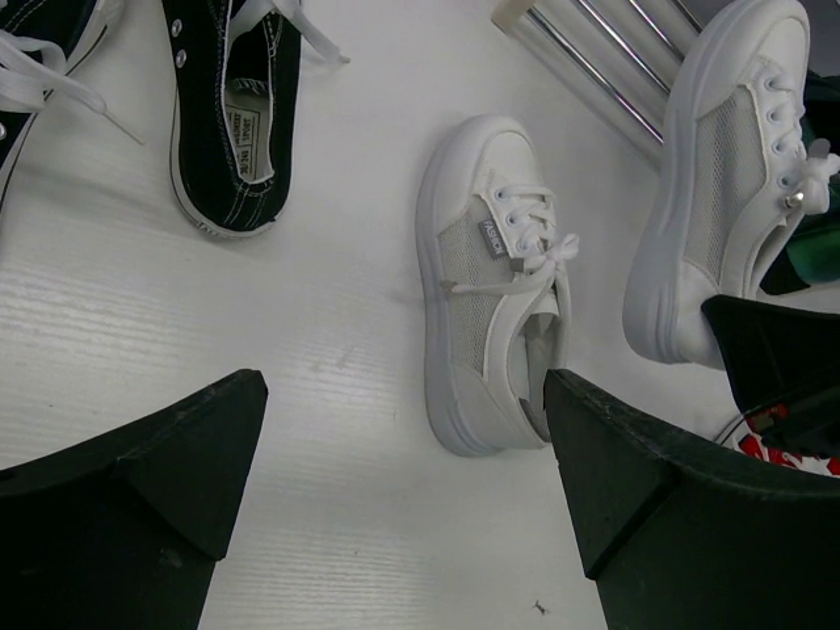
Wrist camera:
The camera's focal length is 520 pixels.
Q1. Horizontal alignment with the black sneaker at (x=229, y=55) requires moving which way, left or right? Answer in a sentence.
A1. Relative to the gripper, the black sneaker at (x=229, y=55) is on the left.

Q2. From the tips of the fingers, how far forward along the approach axis is the black sneaker at (x=229, y=55)? Answer in a sentence.
A2. The black sneaker at (x=229, y=55) lies ahead of the gripper tips, along the gripper axis, by 0.199 m.

Q3. fingertips—the white sneaker at (x=491, y=248) distance? Answer in a sentence.
A3. From the fingertips, the distance to the white sneaker at (x=491, y=248) comes to 0.190 m.

